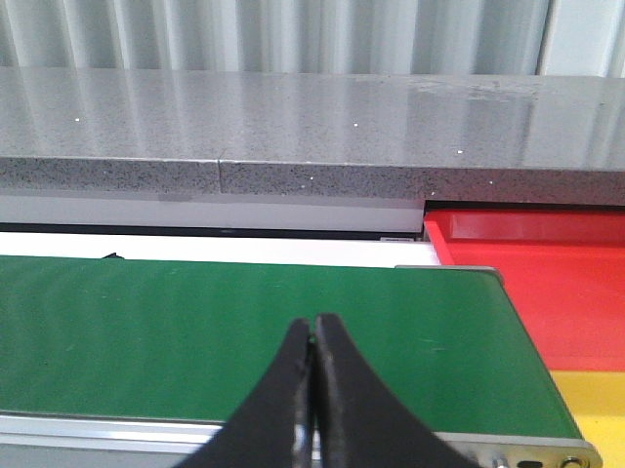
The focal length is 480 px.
Is the gripper lined up with the belt at [245, 336] to within 4.6 cm? (yes/no)
no
Which way, and how far, should the hand shift sideways to be centered on the yellow tray at [596, 410]?
18.6 cm to the right
Q: lateral offset of the red tray at [547, 283] from the end effector's fingertips.
22.5 cm to the right
After a 30 cm push forward along its pointing axis, is the end effector still shy of the belt at [245, 336]? (yes/no)
no
